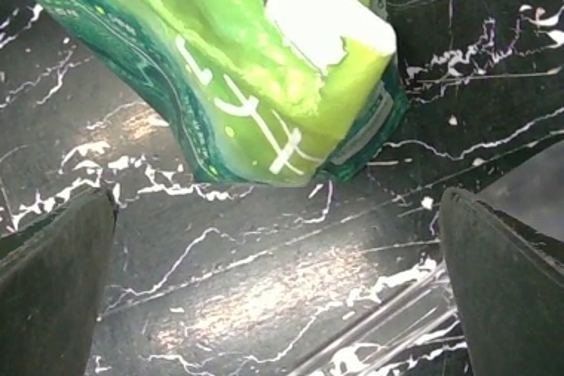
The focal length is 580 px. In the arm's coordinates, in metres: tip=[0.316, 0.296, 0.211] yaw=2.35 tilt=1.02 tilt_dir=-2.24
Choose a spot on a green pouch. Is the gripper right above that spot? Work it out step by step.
Green pouch: pixel (253, 82)
Going straight down, the gripper lands at: (354, 207)
Gap right in the image: about -0.007 m
Gap up in the image: about 0.032 m
Image right, in the arm's axes = (cos(yaw), sin(yaw)) = (cos(2.35), sin(2.35)) = (-0.703, 0.711)
Image up, in the arm's axes = (-sin(yaw), cos(yaw)) = (-0.711, -0.703)
Move = gap right * image right + gap up * image up = -0.007 * (-0.703, 0.711) + 0.032 * (-0.711, -0.703) = (-0.018, -0.027) m
Goal = tip + move = (0.316, 0.296) + (-0.018, -0.027) = (0.298, 0.269) m
Distance to move = sqrt((-0.018)^2 + (-0.027)^2) = 0.032 m
Lined up (within 0.02 m)? 0.032 >= 0.02, so no
